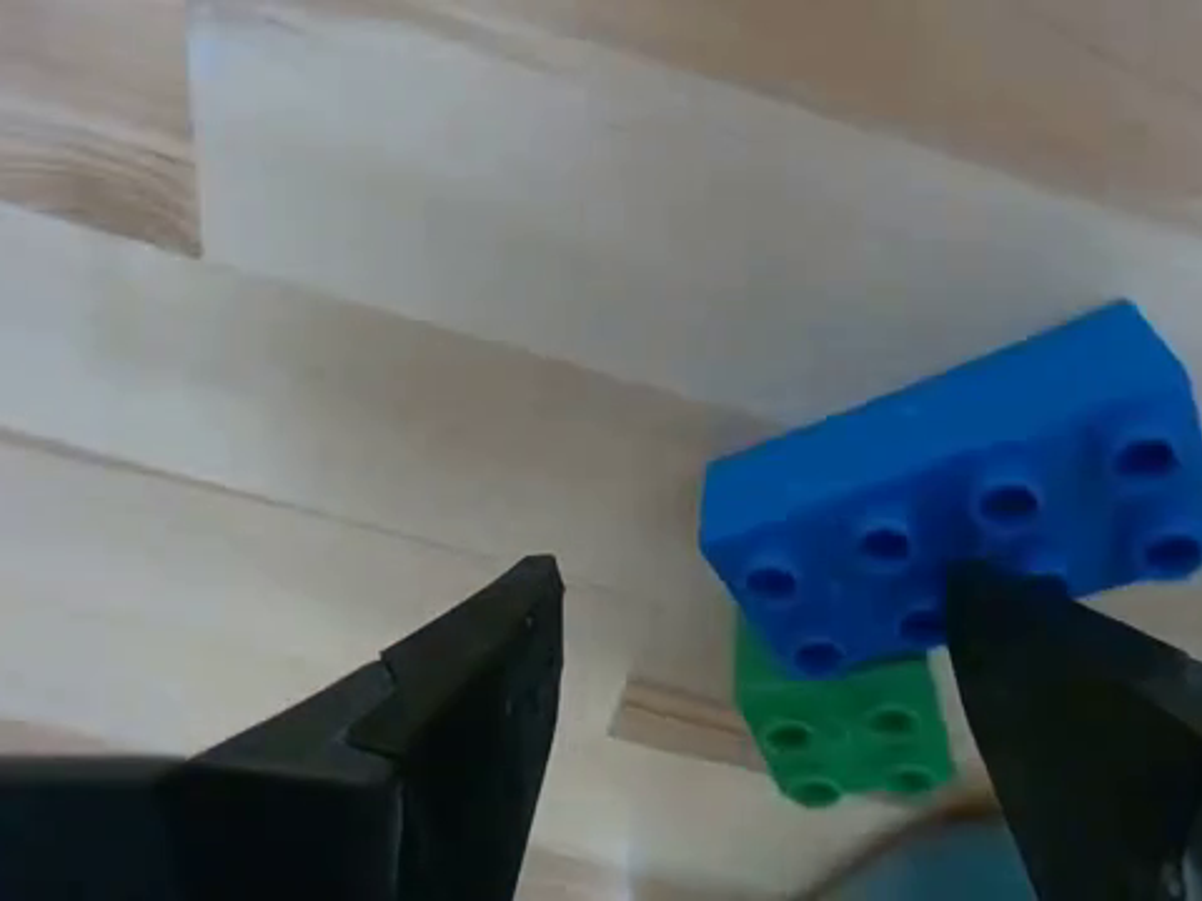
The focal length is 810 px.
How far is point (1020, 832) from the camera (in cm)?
8.8
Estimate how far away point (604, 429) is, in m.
0.128
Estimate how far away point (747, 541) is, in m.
0.107
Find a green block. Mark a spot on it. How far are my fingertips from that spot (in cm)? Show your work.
Where the fingertips would meet: pixel (756, 596), depth ~ 10.9 cm
Green block: pixel (852, 737), depth ~ 12.8 cm
Forward = object depth - fingertip depth = 12.8 - 10.9 = 1.9 cm
Right of the fingertips ~ 1.7 cm
Down from the fingertips ~ 2.6 cm
Distance = sqrt(forward**2 + right**2 + down**2) = sqrt(1.9**2 + 1.7**2 + 2.6**2) = 3.6 cm
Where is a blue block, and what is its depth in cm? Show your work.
Position in the image: (1025, 464)
Opposite edges: (739, 603), (1197, 420)
Size in pixels = sqrt((1197 - 739)**2 + (603 - 420)**2) = 493 px
Real size ~ 5.9 cm
Distance from the camera = focal length * real size / size in pixels = 810 * 5.9 / 493 = 9.7 cm
